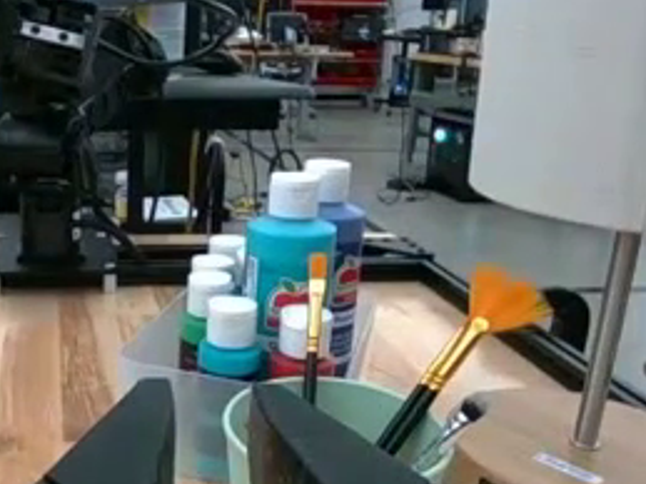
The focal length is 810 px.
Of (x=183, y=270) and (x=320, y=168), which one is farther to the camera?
(x=183, y=270)

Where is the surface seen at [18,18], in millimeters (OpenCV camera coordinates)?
(-206, -153, 529)

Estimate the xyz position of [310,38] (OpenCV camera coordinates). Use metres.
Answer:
(-0.096, -1.210, 4.995)

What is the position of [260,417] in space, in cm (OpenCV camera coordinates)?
(-0.7, 2.0, 9.4)

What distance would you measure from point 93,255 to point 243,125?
1.776 ft

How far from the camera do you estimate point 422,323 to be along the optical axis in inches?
28.68

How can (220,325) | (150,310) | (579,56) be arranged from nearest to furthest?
(579,56) < (220,325) < (150,310)

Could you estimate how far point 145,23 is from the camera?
1.331 m

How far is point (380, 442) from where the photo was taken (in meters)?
0.306

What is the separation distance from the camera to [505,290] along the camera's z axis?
32.8 centimetres

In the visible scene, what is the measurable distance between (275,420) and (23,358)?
52.8 cm

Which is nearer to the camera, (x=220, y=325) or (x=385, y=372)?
(x=220, y=325)

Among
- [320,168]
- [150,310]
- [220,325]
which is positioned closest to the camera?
[220,325]

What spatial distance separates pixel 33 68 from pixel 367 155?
4.512 metres

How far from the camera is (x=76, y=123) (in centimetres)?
68.7

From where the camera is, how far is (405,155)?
4.914 metres

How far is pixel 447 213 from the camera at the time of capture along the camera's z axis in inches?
181.40

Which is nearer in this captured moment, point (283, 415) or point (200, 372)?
point (283, 415)

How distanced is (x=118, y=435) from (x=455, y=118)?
480.5cm

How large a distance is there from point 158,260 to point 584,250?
3578 millimetres

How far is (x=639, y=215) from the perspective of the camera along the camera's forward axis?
14.58 inches

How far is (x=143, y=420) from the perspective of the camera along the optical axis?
0.288 ft

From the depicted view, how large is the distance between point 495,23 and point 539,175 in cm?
7.9
